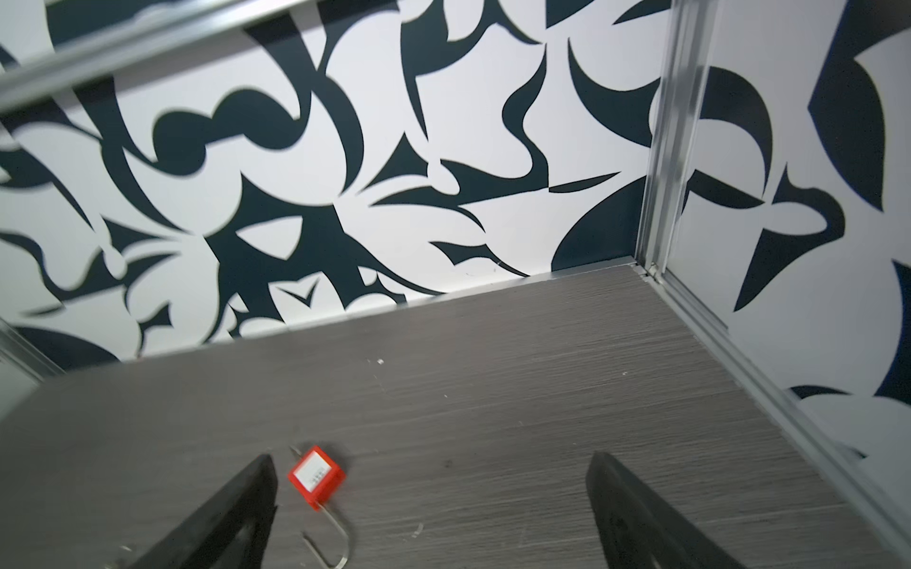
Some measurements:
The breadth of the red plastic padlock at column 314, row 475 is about 48 mm.
